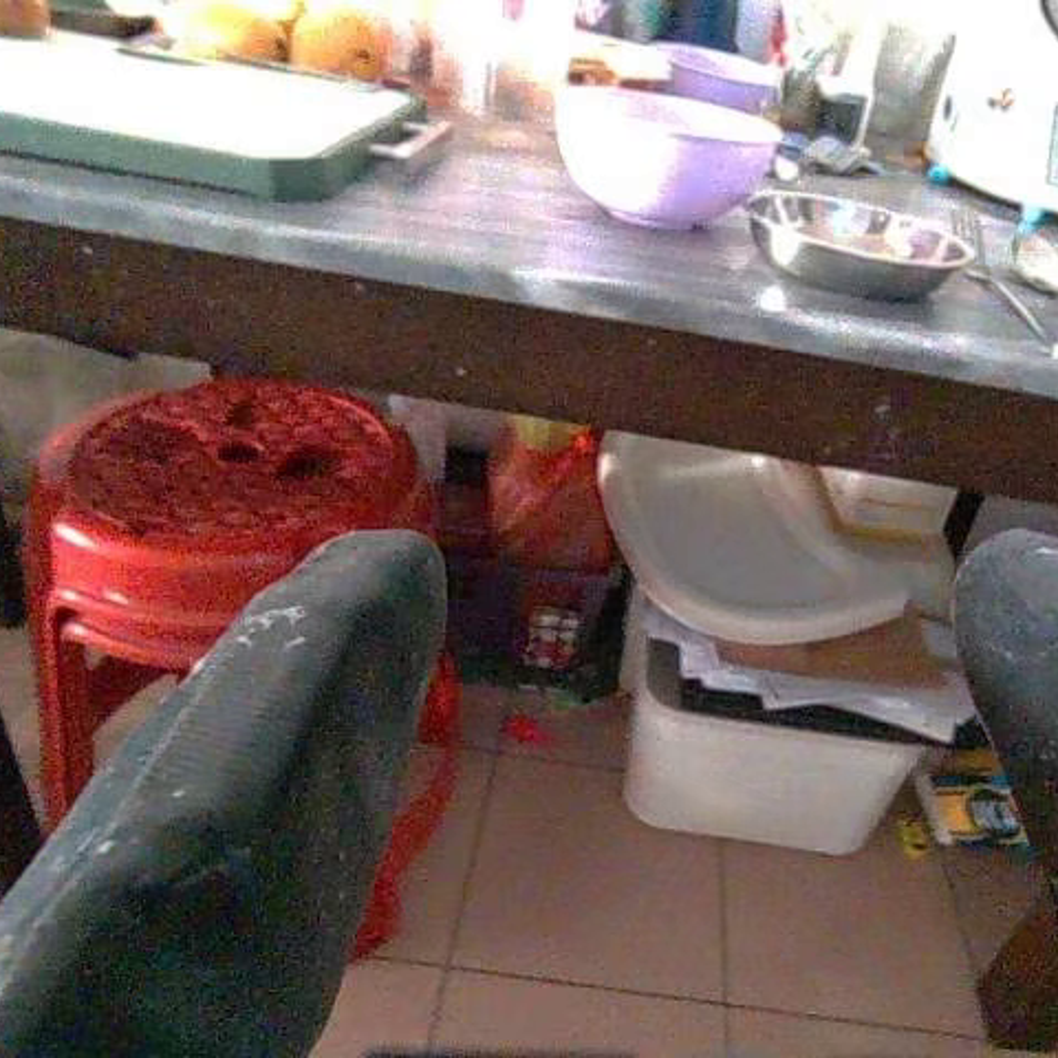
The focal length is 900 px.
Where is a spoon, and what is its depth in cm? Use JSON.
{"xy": [1039, 263], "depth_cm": 63.0}
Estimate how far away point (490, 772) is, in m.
1.067
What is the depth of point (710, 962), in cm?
91.8
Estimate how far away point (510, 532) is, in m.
1.083
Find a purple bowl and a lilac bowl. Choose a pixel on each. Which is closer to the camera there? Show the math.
Purple bowl: at (706, 76), depth ≈ 81.2 cm
Lilac bowl: at (662, 159), depth ≈ 49.3 cm
Compare the depths: 49.3 < 81.2
Answer: lilac bowl
